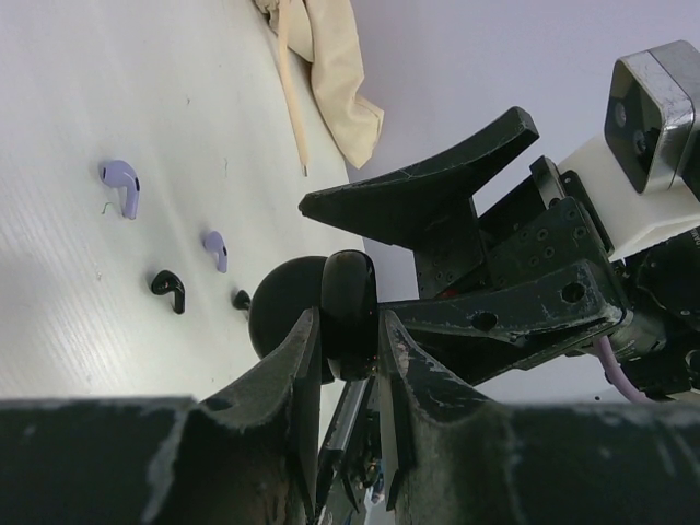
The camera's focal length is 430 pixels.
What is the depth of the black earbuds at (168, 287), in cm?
27.9
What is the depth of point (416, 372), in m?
0.089
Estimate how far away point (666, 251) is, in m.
0.202
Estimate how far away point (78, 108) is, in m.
0.221
